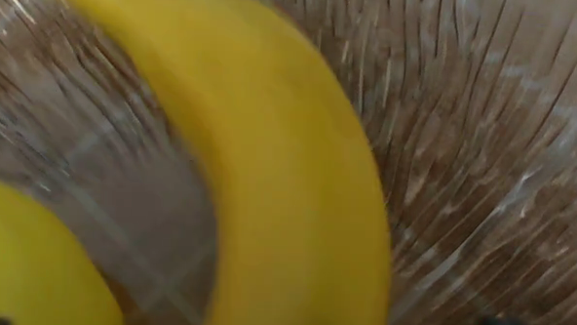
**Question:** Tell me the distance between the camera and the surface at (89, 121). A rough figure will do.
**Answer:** 22 cm

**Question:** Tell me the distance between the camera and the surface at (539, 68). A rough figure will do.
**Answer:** 20 cm

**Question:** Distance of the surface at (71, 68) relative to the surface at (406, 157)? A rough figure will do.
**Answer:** 9 cm

